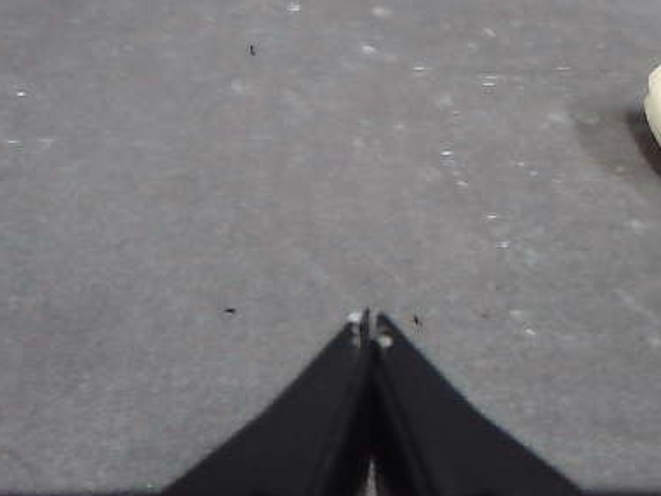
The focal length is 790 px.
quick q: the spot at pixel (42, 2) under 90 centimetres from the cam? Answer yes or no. yes
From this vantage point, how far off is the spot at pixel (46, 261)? 32.0 centimetres
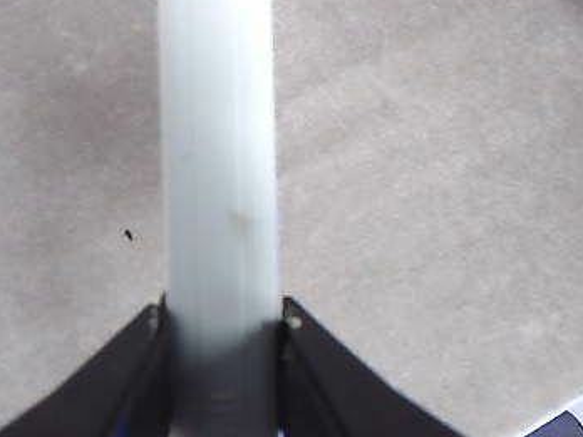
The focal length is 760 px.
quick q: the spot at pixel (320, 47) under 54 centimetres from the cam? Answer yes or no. yes
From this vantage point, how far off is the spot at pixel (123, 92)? 34.9 centimetres
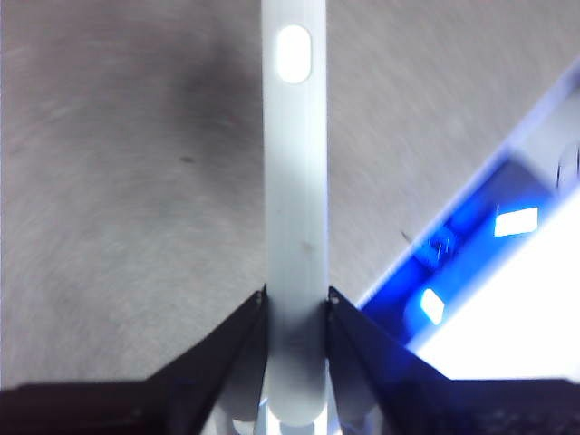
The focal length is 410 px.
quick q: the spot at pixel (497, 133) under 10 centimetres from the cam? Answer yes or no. no
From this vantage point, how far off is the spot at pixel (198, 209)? 28.2 centimetres
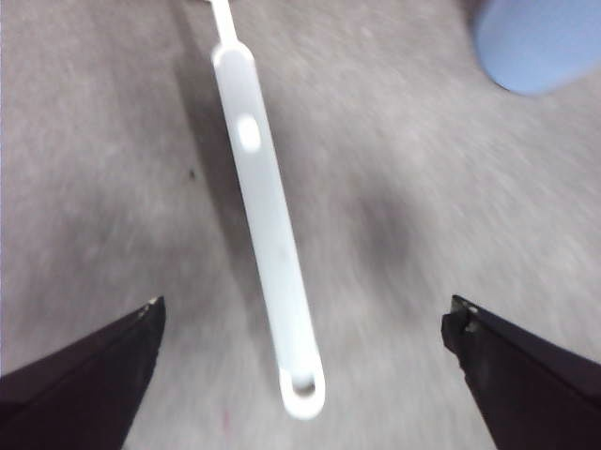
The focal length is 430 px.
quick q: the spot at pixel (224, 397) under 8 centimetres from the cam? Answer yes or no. no
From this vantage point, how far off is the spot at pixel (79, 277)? 18.9 centimetres
